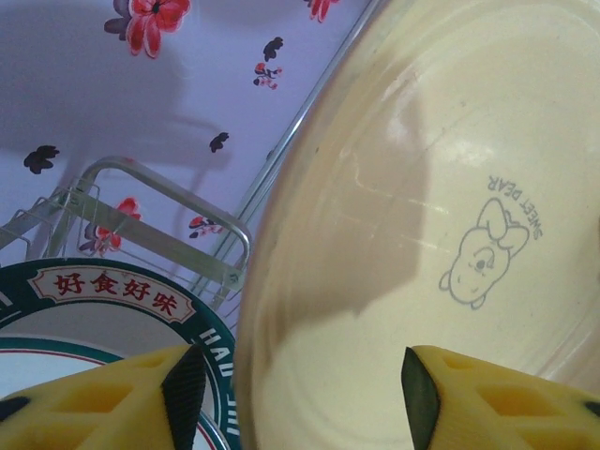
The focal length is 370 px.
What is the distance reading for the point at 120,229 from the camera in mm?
403

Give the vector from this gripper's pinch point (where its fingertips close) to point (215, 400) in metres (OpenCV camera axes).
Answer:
(-0.045, 0.061, 0.093)

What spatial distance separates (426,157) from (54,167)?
0.502 metres

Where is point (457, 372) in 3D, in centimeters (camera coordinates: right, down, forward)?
(3.2, 3.0, 7.4)

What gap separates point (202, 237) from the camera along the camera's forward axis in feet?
2.634

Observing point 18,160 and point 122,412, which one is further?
point 18,160

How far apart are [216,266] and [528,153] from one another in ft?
1.179

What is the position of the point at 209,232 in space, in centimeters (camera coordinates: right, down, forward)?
(-19.8, 1.6, 80.6)

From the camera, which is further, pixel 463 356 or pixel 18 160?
pixel 18 160

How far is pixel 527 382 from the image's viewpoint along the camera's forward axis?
0.069 metres

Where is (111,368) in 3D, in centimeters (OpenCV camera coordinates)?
(-3.9, 2.9, 7.4)

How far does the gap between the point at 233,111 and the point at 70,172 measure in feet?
0.864

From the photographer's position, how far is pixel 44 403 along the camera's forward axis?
62 millimetres

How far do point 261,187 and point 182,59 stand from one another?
345mm

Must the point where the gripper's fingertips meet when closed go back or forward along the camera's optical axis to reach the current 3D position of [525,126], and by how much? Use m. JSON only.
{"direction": "forward", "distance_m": 0.027}

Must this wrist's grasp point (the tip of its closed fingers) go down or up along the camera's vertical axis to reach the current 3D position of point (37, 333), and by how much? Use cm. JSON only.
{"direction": "down", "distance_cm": 2.5}

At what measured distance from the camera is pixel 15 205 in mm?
462

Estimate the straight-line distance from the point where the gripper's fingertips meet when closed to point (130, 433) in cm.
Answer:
4.7

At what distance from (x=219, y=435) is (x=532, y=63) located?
176 millimetres

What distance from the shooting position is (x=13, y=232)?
0.305 meters

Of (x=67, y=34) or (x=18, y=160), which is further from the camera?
(x=18, y=160)

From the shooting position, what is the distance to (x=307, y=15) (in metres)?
0.588

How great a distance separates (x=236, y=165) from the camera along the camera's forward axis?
0.719m

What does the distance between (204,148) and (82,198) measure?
0.269m

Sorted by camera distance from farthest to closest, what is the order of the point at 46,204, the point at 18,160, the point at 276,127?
the point at 276,127 > the point at 18,160 > the point at 46,204

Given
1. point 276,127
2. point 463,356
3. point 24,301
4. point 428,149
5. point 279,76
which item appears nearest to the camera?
point 463,356

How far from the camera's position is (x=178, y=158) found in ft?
1.976
